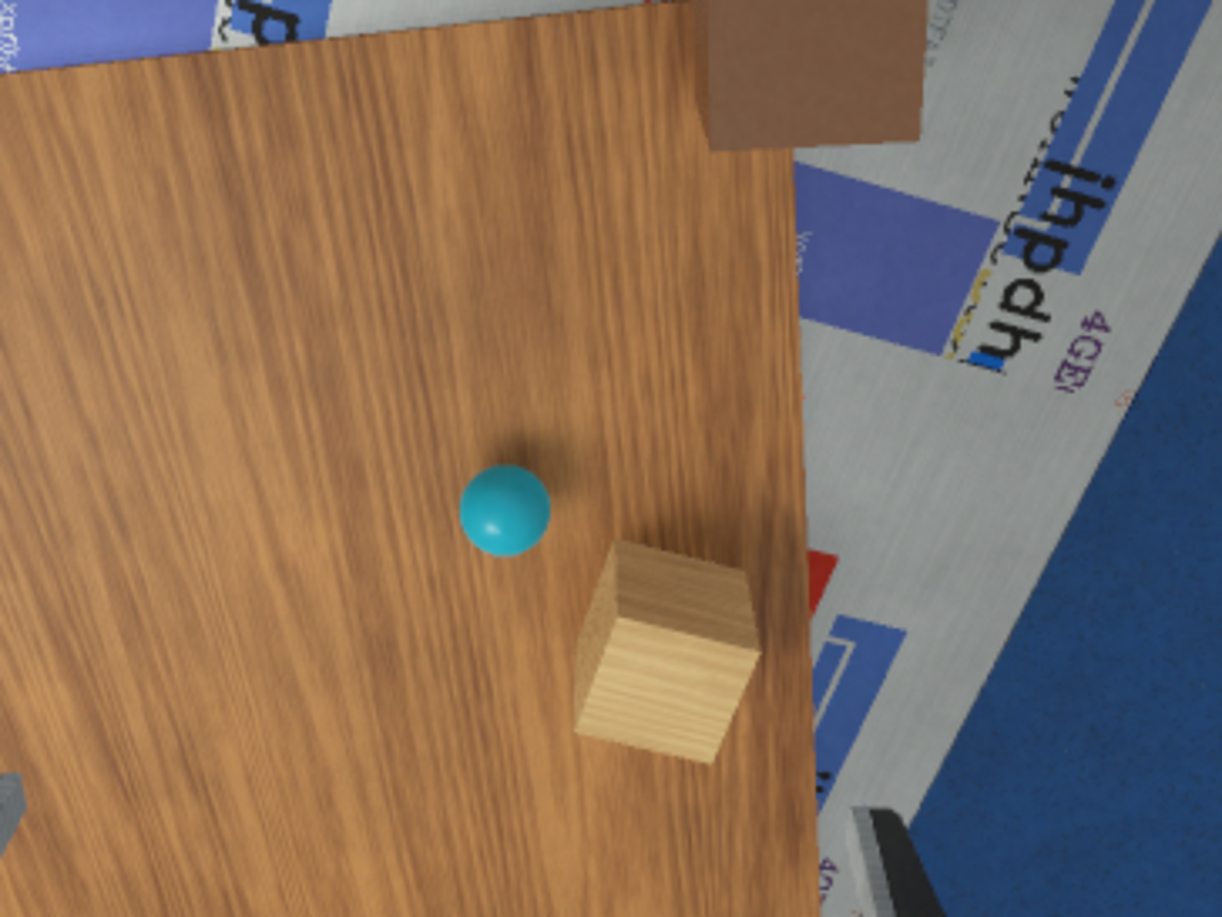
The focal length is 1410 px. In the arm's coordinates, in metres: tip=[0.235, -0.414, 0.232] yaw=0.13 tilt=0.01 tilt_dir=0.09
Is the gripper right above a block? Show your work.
Block: at (810, 21)
Going straight down, the gripper lands at: (534, 83)
Offset right in the image ≈ 0.064 m
Offset up in the image ≈ 0.028 m
Image right, in the arm's axes = (cos(yaw), sin(yaw)) = (cos(0.13), sin(0.13)) = (0.992, 0.130)
Image up, in the arm's axes = (-sin(yaw), cos(yaw)) = (-0.130, 0.992)
Move = offset right · image right + offset up · image up = 0.064 · (0.992, 0.130) + 0.028 · (-0.130, 0.992) = (0.060, 0.036) m
New position = tip + move = (0.235, -0.414) + (0.060, 0.036) = (0.295, -0.378) m
Distance to move = √(0.060² + 0.036²) = 0.070 m
Lined up (within 0.02 m)? 0.070 ≥ 0.02, so no
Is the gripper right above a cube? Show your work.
Cube: at (663, 653)
Going straight down, the gripper lands at: (534, 83)
Offset right in the image ≈ 0.044 m
Offset up in the image ≈ -0.153 m
Image right, in the arm's axes = (cos(yaw), sin(yaw)) = (cos(0.13), sin(0.13)) = (0.992, 0.130)
Image up, in the arm's axes = (-sin(yaw), cos(yaw)) = (-0.130, 0.992)
Move = offset right · image right + offset up · image up = 0.044 · (0.992, 0.130) + (-0.153) · (-0.130, 0.992) = (0.064, -0.146) m
New position = tip + move = (0.235, -0.414) + (0.064, -0.146) = (0.299, -0.560) m
Distance to move = √(0.064² + (-0.146)²) = 0.159 m
Lined up (within 0.02 m)? 0.159 ≥ 0.02, so no
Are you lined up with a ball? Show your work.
Ball: at (505, 508)
Going straight down, the gripper lands at: (534, 83)
Offset right in the image ≈ -0.004 m
Offset up in the image ≈ -0.117 m
Image right, in the arm's axes = (cos(yaw), sin(yaw)) = (cos(0.13), sin(0.13)) = (0.992, 0.130)
Image up, in the arm's axes = (-sin(yaw), cos(yaw)) = (-0.130, 0.992)
Move = offset right · image right + offset up · image up = -0.004 · (0.992, 0.130) + (-0.117) · (-0.130, 0.992) = (0.011, -0.117) m
New position = tip + move = (0.235, -0.414) + (0.011, -0.117) = (0.246, -0.531) m
Distance to move = √(0.011² + (-0.117)²) = 0.118 m
Lined up (within 0.02 m)? 0.118 ≥ 0.02, so no
